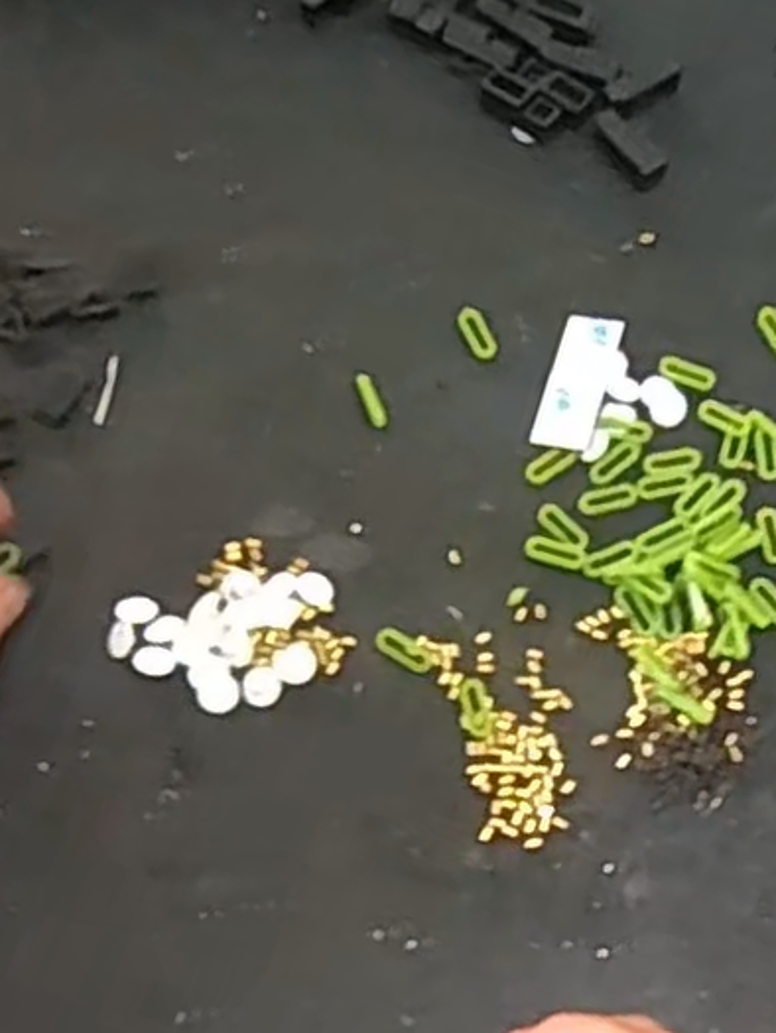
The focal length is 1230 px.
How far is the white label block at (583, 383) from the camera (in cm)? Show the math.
Edge pixels: (604, 318), (560, 450)
Actual span ≈ 4.7 cm
Apparent span = sqrt((604 - 560)^2 + (450 - 318)^2) = 139 px
Distance from the camera = focal length * actual span / apparent span = 1230 * 4.7 / 139 = 41.6 cm
